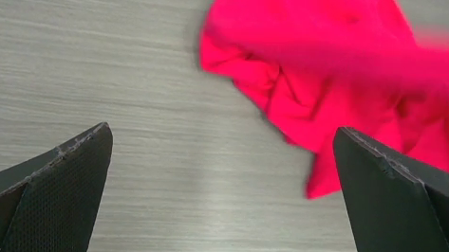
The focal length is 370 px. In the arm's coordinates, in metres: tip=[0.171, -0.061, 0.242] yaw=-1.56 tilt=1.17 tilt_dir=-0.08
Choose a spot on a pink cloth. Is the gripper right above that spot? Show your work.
Pink cloth: pixel (308, 36)
Going straight down, the gripper lands at: (178, 174)
Offset right in the picture: about 0.129 m
Offset up in the picture: about 0.143 m
Picture right, in the arm's axes = (cos(yaw), sin(yaw)) = (cos(-1.56), sin(-1.56)) = (0.011, -1.000)
Picture up, in the arm's axes = (-sin(yaw), cos(yaw)) = (1.000, 0.011)
Move = offset right * picture right + offset up * picture up = 0.129 * (0.011, -1.000) + 0.143 * (1.000, 0.011) = (0.144, -0.127) m
New position = tip + move = (0.171, -0.061) + (0.144, -0.127) = (0.315, -0.188) m
Distance to move = sqrt(0.144^2 + (-0.127)^2) = 0.192 m
Lined up (within 0.02 m)? 0.192 >= 0.02, so no
